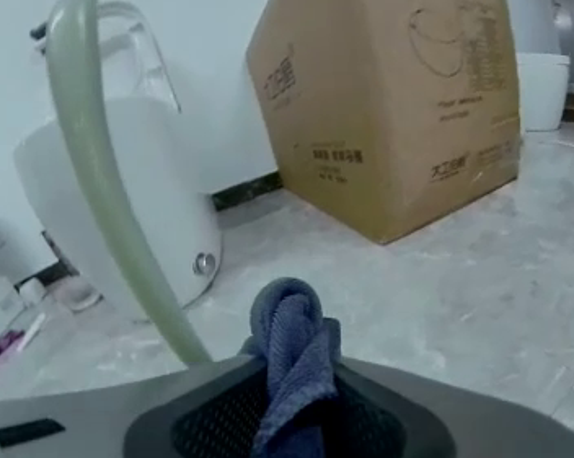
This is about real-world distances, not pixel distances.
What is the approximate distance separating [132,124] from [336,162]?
42.8cm

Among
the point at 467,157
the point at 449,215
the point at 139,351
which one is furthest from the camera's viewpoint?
the point at 449,215

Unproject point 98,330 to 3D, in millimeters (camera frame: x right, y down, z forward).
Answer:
(-472, 250, 505)

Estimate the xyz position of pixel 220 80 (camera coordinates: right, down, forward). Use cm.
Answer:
(-29.3, -65.2, 97.5)

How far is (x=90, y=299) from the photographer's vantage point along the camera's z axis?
0.634 meters

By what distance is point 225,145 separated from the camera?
1.070m

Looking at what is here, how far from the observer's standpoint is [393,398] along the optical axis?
0.063 meters

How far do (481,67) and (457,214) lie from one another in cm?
34.6

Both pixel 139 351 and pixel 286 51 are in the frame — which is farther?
pixel 286 51

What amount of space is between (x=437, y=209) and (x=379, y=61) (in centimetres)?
33.6

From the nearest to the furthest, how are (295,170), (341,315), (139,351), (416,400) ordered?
(416,400) < (341,315) < (139,351) < (295,170)

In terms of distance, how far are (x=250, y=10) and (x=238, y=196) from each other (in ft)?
2.871

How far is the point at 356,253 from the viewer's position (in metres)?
0.507

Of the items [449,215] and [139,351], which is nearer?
[139,351]

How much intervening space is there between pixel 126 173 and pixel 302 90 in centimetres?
44.5

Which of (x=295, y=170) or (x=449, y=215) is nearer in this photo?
(x=449, y=215)

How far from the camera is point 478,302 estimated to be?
29.0 cm

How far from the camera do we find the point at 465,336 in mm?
254

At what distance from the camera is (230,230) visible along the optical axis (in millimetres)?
866

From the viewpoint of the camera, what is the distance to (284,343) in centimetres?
8.9

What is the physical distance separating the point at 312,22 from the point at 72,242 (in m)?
0.627

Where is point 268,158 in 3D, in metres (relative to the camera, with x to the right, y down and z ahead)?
(-0.090, -0.333, 1.143)

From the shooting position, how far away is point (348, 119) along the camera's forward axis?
17.98 inches
